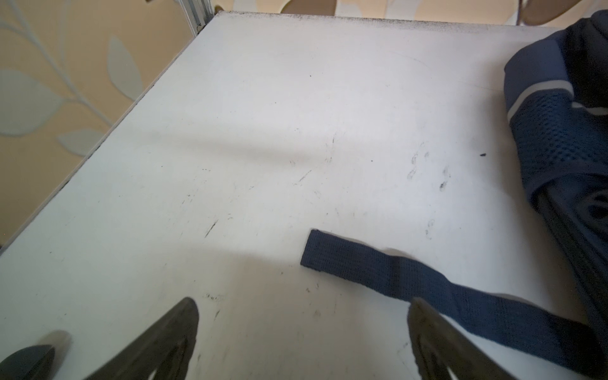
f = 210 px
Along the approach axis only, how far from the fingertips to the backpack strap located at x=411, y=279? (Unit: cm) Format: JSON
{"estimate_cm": 3.2}
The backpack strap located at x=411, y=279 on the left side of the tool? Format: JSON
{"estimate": false}
